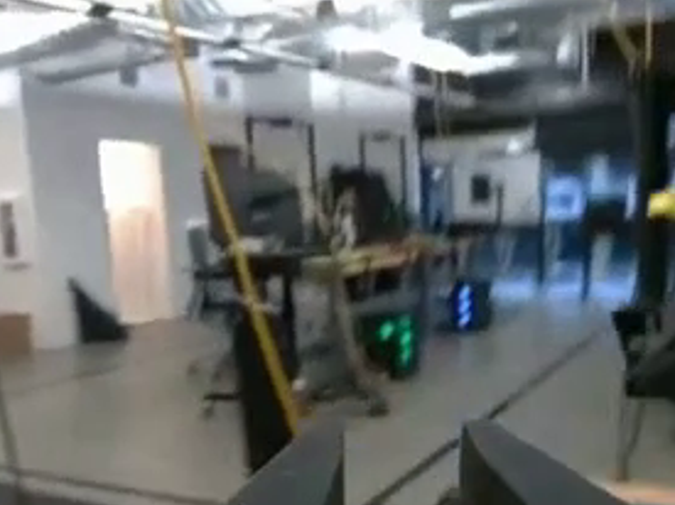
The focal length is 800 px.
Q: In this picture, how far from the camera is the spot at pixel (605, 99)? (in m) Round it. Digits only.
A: 5.9
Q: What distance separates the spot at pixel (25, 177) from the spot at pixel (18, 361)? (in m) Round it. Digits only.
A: 1.5
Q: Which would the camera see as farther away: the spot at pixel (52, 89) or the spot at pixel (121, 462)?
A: spot at pixel (52, 89)
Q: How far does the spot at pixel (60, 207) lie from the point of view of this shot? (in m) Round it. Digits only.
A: 6.6
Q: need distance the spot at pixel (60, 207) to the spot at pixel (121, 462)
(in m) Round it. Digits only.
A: 3.2
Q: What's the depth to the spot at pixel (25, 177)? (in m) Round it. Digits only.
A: 6.5
